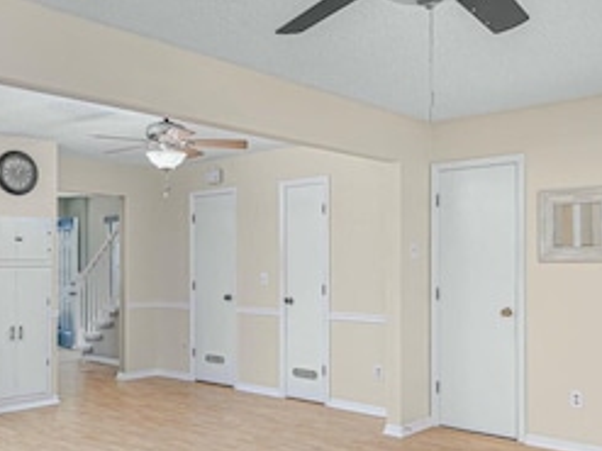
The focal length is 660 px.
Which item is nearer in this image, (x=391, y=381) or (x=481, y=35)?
(x=481, y=35)

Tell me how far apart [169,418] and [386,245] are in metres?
2.41

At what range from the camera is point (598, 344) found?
4750 mm

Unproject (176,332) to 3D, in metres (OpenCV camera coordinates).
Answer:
(-1.52, 1.30, 7.82)

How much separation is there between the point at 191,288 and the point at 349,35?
4879 millimetres

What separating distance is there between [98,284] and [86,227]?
1.24 metres

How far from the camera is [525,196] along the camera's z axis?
513cm

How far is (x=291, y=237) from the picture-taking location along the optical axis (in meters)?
6.77

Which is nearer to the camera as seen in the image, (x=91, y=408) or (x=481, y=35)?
(x=481, y=35)

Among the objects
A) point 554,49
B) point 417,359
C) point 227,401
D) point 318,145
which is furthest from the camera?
point 227,401

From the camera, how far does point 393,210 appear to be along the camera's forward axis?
5376 mm

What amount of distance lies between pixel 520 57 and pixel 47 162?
4404 mm

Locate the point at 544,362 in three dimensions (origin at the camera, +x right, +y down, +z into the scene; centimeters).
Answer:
(177, 101, 496)

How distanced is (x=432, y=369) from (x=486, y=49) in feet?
9.35

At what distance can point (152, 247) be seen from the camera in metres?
7.87

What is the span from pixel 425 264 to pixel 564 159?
4.38ft

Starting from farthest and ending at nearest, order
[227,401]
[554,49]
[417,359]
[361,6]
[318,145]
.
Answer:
[227,401]
[417,359]
[318,145]
[554,49]
[361,6]

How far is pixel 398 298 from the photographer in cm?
531

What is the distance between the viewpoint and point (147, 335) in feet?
25.5

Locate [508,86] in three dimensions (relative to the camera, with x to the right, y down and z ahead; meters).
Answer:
(1.34, -0.90, 4.49)

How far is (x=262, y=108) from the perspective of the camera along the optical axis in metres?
4.01

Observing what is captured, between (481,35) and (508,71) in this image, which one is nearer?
(481,35)

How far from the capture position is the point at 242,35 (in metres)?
3.34
